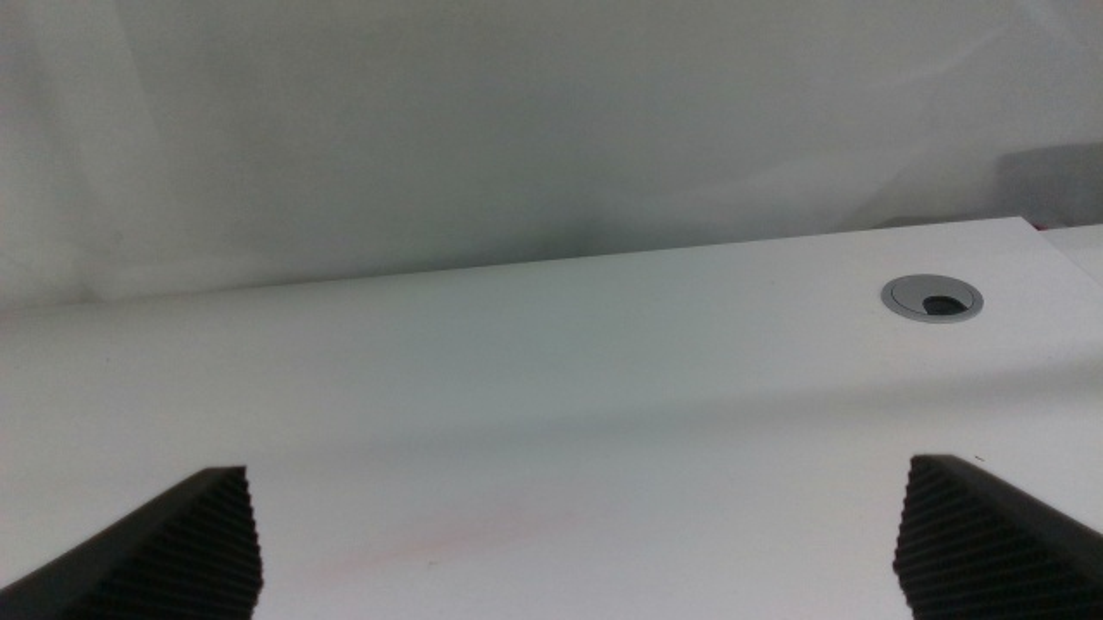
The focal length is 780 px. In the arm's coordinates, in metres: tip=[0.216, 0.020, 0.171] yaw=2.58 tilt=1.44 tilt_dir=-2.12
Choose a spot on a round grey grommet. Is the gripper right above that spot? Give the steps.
Round grey grommet: at (928, 298)
Spot straight below the gripper: below the image
Gap right in the image ~ 0.210 m
Gap up in the image ~ 0.337 m
Image right, in the arm's axes = (cos(yaw), sin(yaw)) = (cos(2.58), sin(2.58)) = (-0.846, 0.533)
Image up, in the arm's axes = (-sin(yaw), cos(yaw)) = (-0.533, -0.846)
Move = gap right * image right + gap up * image up = 0.210 * (-0.846, 0.533) + 0.337 * (-0.533, -0.846) = (-0.357, -0.173) m
New position = tip + move = (0.216, 0.020) + (-0.357, -0.173) = (-0.141, -0.153) m
Length of the move = sqrt((-0.357)**2 + (-0.173)**2) = 0.397 m
Lined up (within 0.02 m)? 0.397 >= 0.02, so no
